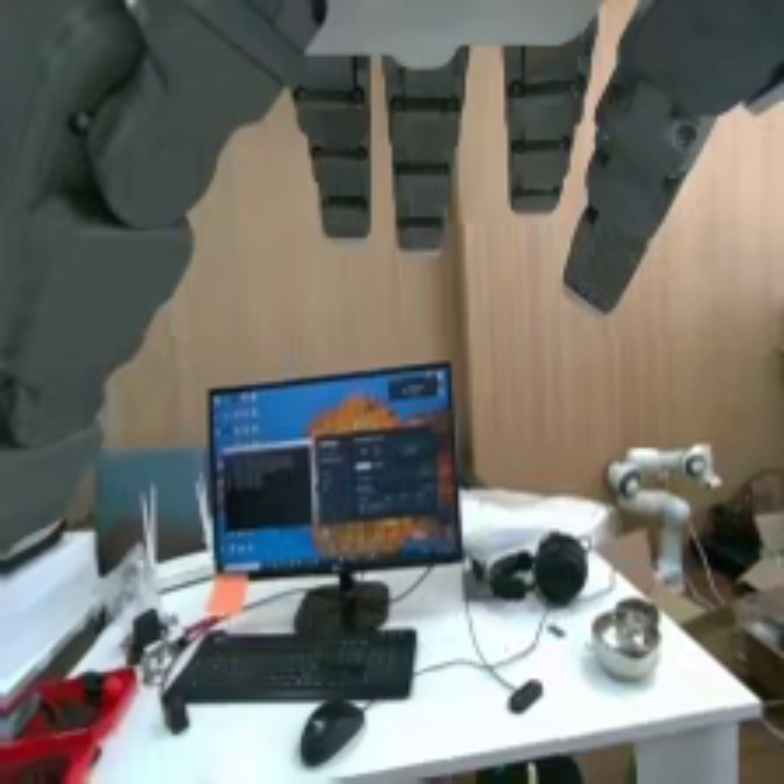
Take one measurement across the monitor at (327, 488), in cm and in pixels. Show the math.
Real size ≈ 54.5 cm
Opposite edges: (211, 495), (456, 481)
Apparent size = √((456 - 211)² + (495 - 481)²) = 245 px
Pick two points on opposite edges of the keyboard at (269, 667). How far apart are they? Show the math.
Real size ≈ 43.6 cm
Opposite edges: (183, 669), (410, 665)
Apparent size = √((410 - 183)² + (669 - 665)²) = 227 px
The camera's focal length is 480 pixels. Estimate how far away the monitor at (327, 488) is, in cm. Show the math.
Depth = focal length × real size / apparent size = 480 × 54.5 / 245 = 106.8 cm
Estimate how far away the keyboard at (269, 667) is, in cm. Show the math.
Depth = focal length × real size / apparent size = 480 × 43.6 / 227 = 92.2 cm
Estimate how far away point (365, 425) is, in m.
1.06
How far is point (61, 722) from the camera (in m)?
0.82
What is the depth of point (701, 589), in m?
2.59
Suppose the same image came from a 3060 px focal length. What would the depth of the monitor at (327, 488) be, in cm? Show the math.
Depth = focal length × real size / apparent size = 3060 × 54.5 / 245 = 680.7 cm
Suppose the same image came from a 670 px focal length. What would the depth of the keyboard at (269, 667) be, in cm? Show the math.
Depth = focal length × real size / apparent size = 670 × 43.6 / 227 = 128.7 cm
